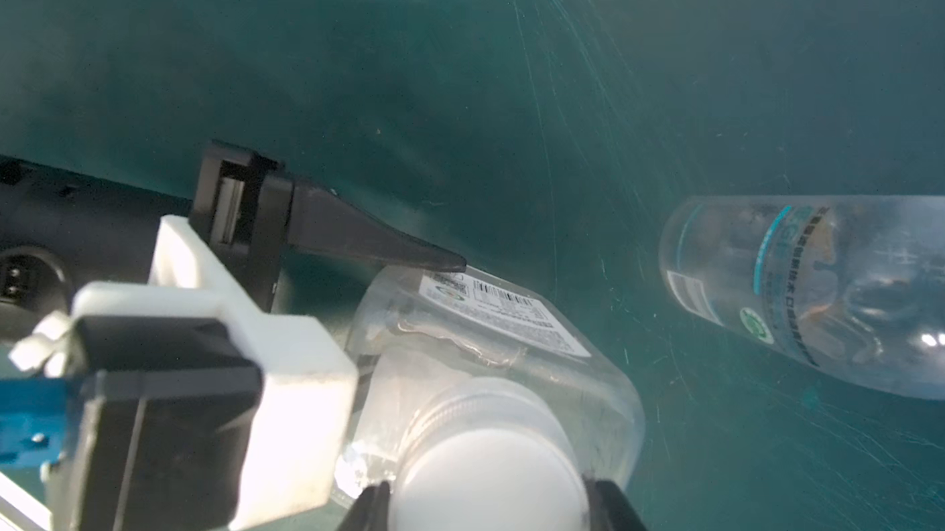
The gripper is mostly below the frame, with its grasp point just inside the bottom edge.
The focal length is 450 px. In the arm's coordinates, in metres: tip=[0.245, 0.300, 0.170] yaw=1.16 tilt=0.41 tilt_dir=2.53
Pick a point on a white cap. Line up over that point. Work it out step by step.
White cap: pixel (487, 520)
Where the gripper would land: (475, 513)
Error right in the picture ~ 0.001 m
Error up in the picture ~ 0.005 m
Picture right, in the arm's axes = (cos(yaw), sin(yaw)) = (cos(1.16), sin(1.16)) = (0.399, 0.917)
Picture up, in the arm's axes = (-sin(yaw), cos(yaw)) = (-0.917, 0.399)
Move = error right * picture right + error up * picture up = 0.001 * (0.399, 0.917) + 0.005 * (-0.917, 0.399) = (-0.004, 0.003) m
Goal = tip + move = (0.245, 0.300) + (-0.004, 0.003) = (0.241, 0.303) m
Length of the move = sqrt((-0.004)**2 + 0.003**2) = 0.005 m
Lined up to begin with (within 0.02 m)? 0.005 < 0.02, so yes
